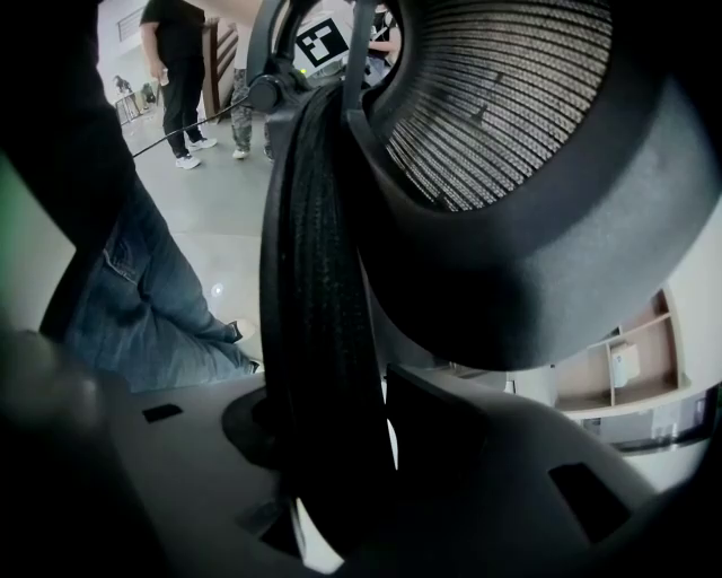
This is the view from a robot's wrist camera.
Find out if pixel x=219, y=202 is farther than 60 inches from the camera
No
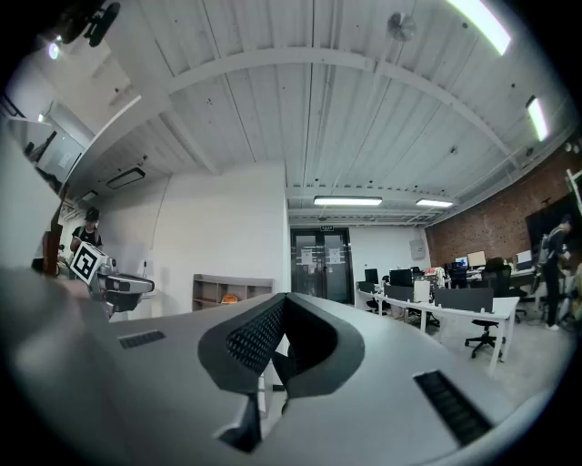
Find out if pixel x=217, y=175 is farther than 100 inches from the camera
No
